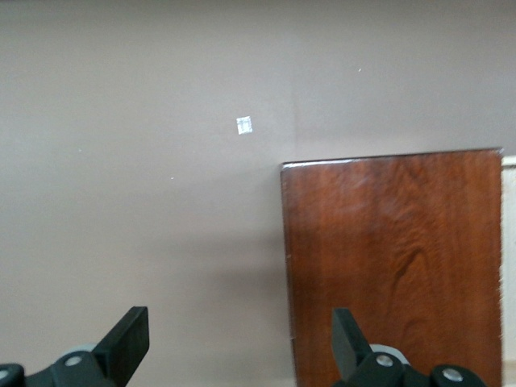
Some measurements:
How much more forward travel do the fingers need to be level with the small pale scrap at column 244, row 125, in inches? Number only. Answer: 16.5
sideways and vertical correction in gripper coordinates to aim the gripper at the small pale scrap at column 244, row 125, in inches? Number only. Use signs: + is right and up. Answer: [-0.8, 6.2]
